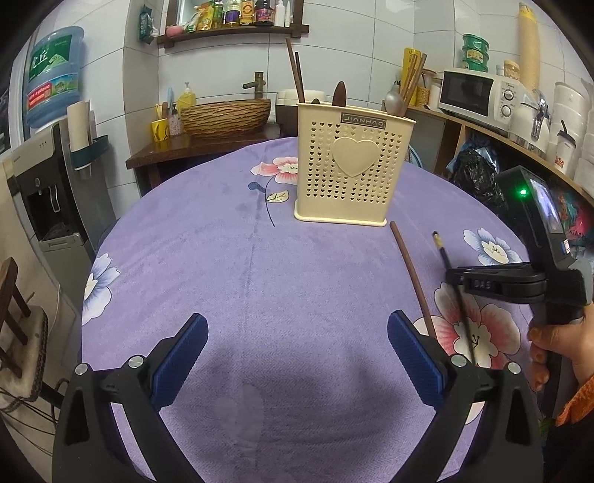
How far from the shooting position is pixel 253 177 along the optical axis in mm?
415

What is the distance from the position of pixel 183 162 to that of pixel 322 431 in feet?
3.08

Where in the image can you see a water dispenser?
(45,178)

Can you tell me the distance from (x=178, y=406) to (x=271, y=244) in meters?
0.20

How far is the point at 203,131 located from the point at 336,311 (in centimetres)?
81.2

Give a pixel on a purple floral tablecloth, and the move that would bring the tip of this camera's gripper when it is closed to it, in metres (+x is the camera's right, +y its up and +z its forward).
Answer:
[230, 268], offset (-0.069, 0.015, 0.100)

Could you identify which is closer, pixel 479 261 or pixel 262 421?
pixel 262 421

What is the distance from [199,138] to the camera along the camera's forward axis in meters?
0.77

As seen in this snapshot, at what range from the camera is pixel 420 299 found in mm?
208

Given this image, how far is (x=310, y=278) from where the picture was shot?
225mm

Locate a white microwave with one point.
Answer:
(479, 93)

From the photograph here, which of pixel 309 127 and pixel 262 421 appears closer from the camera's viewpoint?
pixel 262 421

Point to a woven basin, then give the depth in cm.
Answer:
(227, 117), 68.0 cm

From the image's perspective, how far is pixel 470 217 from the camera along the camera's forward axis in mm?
359

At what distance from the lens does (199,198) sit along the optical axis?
34.8cm

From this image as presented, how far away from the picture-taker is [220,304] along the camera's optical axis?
0.19 m

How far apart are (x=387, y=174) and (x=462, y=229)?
19.7cm

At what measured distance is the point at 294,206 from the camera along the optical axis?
0.34 metres

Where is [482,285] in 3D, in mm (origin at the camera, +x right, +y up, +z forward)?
(148, -29, 136)

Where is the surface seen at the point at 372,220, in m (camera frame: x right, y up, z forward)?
(0.105, 0.041, 0.307)

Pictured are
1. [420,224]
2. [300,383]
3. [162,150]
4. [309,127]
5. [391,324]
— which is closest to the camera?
[391,324]
